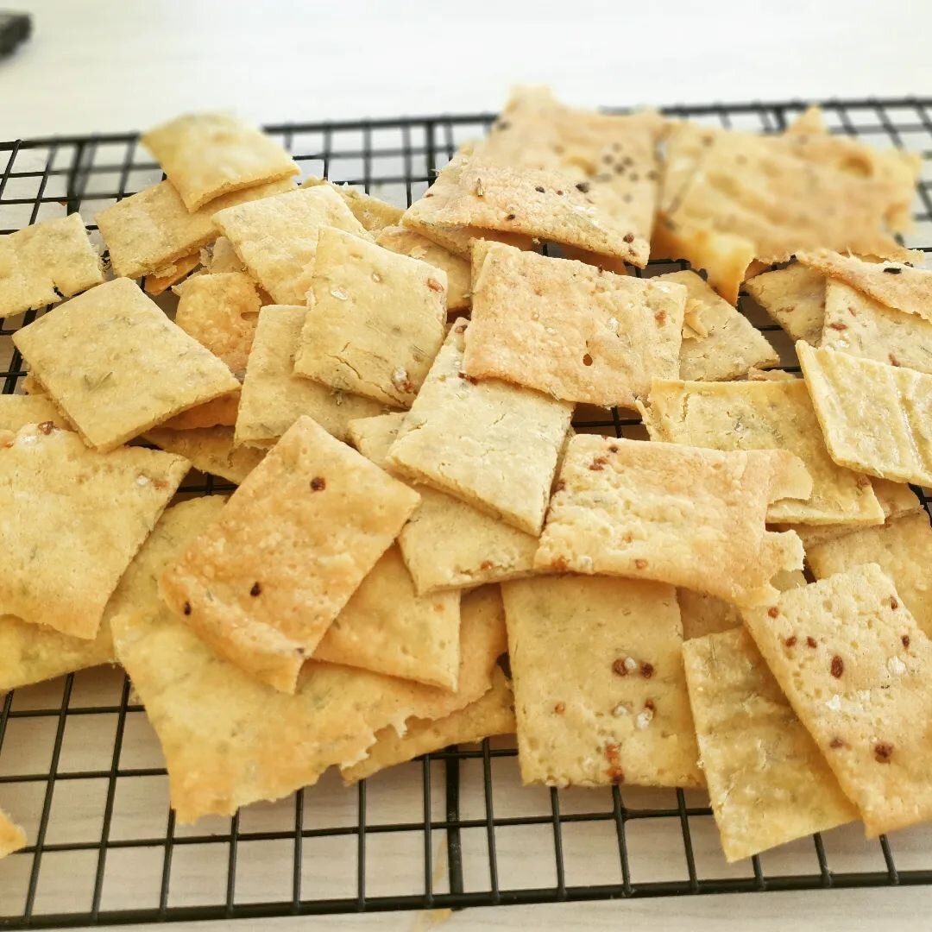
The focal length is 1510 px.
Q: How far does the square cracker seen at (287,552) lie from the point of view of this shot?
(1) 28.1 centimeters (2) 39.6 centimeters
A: (1)
